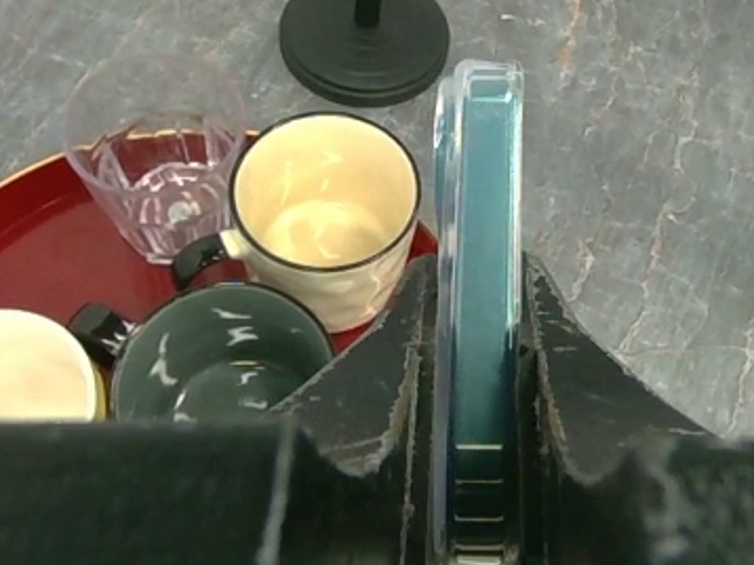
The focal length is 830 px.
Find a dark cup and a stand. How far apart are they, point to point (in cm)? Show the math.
Dark cup: pixel (224, 351), depth ~ 39.5 cm
Stand: pixel (365, 39), depth ~ 53.8 cm
Difference across the image ~ 17.9 cm
Depth difference = 53.8 - 39.5 = 14.3 cm
Straight-line distance = sqrt(difference across the image**2 + depth difference**2) = sqrt(17.9**2 + 14.3**2) = 22.9 cm
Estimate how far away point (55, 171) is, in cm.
44.5
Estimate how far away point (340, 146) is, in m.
0.42
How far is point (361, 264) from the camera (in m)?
0.37
